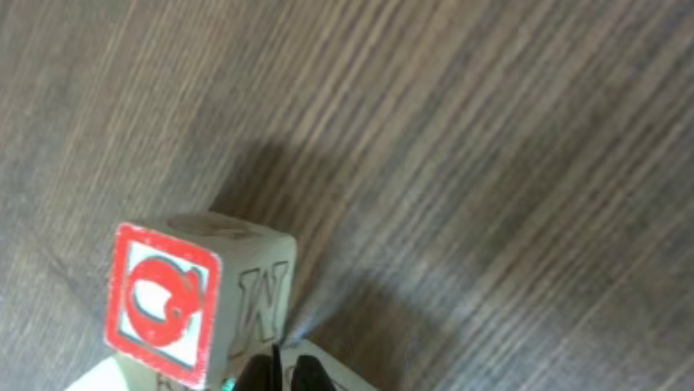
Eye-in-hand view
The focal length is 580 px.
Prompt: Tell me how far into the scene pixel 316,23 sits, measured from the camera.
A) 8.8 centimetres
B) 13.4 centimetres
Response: B) 13.4 centimetres

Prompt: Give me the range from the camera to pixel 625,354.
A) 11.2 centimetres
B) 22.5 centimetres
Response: A) 11.2 centimetres

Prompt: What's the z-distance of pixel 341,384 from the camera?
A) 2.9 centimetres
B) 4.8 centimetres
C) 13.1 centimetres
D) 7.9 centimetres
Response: C) 13.1 centimetres

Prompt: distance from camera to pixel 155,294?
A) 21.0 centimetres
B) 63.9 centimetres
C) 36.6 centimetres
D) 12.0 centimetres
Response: D) 12.0 centimetres

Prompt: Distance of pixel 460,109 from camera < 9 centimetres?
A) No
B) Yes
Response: A) No

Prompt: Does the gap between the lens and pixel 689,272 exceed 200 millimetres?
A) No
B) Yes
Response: A) No

